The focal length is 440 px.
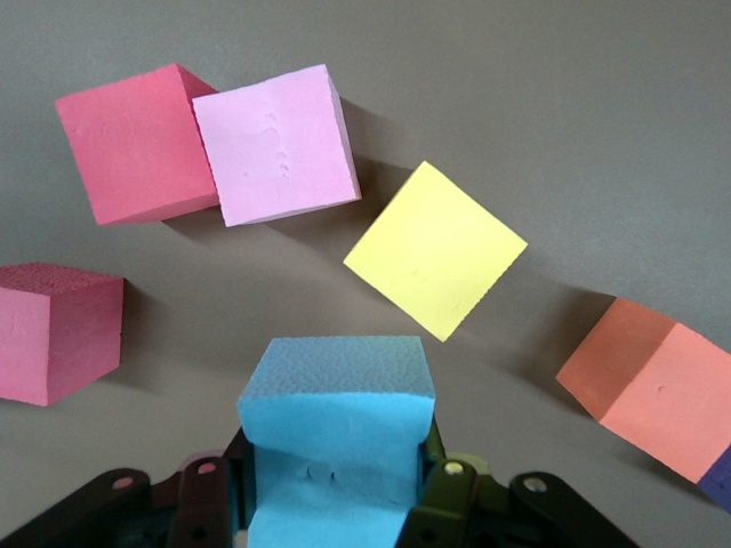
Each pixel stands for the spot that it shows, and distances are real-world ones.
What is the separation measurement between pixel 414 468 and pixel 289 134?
0.485 ft

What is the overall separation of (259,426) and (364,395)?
0.032m

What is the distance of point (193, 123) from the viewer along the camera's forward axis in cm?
20.0

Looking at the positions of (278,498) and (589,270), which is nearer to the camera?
(278,498)

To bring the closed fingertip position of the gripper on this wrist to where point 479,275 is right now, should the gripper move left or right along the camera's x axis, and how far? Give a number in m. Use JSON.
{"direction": "right", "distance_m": 0.061}

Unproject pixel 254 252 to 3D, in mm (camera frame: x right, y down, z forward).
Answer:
(-70, -16, 269)

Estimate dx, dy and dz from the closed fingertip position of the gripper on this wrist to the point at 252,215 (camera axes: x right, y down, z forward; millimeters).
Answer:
(-44, -92, 42)

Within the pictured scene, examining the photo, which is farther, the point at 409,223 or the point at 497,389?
the point at 497,389

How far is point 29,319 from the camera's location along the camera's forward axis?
21.9 centimetres

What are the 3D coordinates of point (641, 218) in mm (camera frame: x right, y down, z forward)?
(159, -35, 256)

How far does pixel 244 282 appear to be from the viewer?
0.272m

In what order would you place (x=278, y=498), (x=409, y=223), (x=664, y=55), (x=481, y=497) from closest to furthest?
(x=481, y=497) < (x=278, y=498) < (x=409, y=223) < (x=664, y=55)

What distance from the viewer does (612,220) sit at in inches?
10.13

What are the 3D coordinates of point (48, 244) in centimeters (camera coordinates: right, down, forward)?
(-20.1, -2.1, 27.4)

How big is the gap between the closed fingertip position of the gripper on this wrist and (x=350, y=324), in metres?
0.115

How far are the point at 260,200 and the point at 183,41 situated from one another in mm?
124

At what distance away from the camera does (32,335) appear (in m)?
0.221

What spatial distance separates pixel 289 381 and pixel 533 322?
0.607 feet

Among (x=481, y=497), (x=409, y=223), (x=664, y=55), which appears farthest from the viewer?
(x=664, y=55)

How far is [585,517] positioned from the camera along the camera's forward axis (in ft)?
0.312

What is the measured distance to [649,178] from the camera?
0.253m

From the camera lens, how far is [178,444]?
0.293 m

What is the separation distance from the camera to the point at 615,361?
0.758ft

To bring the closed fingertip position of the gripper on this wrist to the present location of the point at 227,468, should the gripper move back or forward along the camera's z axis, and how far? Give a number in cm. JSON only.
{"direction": "back", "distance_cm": 4.8}

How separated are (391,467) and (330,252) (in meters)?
0.158

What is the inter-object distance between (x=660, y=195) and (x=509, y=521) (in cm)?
22.8

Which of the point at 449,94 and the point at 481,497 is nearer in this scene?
the point at 481,497
